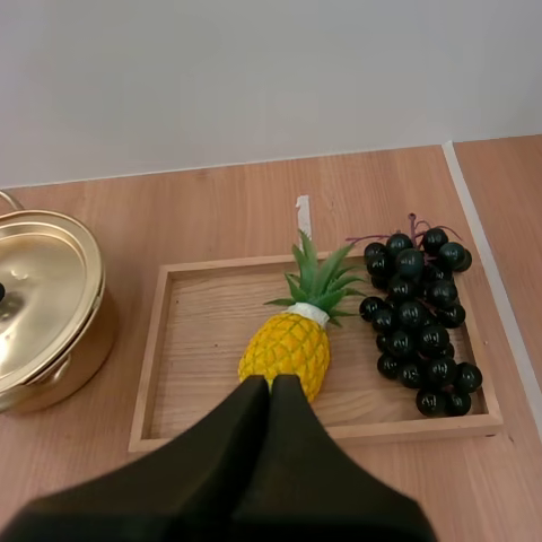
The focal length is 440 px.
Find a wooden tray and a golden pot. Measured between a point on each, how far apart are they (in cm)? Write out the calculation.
Wooden tray: pixel (209, 309), depth ≈ 38.1 cm
Golden pot: pixel (36, 309), depth ≈ 31.7 cm
Gap in the image plane ≈ 11.1 cm
Depth gap = 38.1 - 31.7 = 6.4 cm
Total distance = √(gap in the image plane² + depth gap²) = √(11.1² + 6.4²) = 12.8 cm
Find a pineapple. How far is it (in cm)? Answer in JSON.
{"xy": [289, 344], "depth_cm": 29.5}
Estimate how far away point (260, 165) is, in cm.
49.0
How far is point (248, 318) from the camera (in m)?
0.37
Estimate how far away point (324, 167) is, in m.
0.48
